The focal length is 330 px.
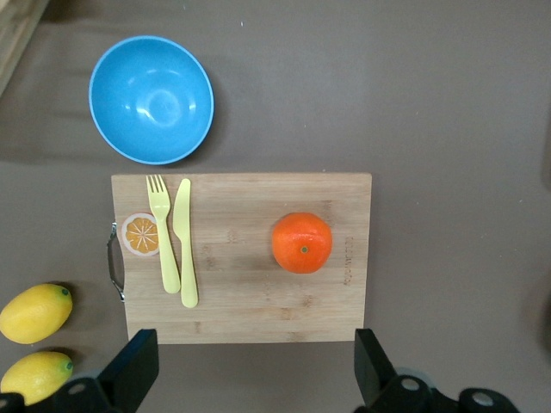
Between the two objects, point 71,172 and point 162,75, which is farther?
point 71,172

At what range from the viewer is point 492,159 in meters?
0.44

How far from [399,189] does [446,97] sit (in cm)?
12.9

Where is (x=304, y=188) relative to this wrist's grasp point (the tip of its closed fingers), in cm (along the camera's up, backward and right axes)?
(9.0, -26.3, 4.4)

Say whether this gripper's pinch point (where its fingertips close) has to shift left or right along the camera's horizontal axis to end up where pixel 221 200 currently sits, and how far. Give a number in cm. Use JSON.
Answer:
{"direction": "left", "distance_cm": 6.2}

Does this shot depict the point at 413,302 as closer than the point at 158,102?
No

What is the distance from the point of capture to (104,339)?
0.47 metres

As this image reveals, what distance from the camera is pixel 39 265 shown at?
449mm

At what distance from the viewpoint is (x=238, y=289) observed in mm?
452

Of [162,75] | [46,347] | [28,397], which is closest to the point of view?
[162,75]

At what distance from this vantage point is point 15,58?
0.39 metres

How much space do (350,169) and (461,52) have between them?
198mm

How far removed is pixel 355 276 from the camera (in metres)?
0.45

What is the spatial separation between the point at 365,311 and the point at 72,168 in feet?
1.45

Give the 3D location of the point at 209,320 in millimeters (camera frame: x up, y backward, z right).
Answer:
(-152, -460, -95)

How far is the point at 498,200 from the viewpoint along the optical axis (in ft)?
1.48

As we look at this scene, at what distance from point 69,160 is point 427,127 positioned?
1.517 feet

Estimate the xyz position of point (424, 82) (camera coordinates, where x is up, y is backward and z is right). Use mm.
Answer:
(162, -418, 185)

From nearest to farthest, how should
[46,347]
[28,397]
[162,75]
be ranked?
[162,75] → [28,397] → [46,347]

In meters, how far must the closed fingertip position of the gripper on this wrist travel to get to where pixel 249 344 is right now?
0.35

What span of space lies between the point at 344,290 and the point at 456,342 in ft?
0.65

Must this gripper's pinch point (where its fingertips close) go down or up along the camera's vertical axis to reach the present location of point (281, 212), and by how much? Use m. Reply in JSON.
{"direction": "up", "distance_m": 0.060}

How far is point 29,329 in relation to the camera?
410 millimetres

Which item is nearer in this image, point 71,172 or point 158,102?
point 158,102

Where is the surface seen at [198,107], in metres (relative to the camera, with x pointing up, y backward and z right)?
(0.123, -0.396, -0.095)

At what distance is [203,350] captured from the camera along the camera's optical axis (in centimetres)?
48.2

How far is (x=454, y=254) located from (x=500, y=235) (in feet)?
0.23
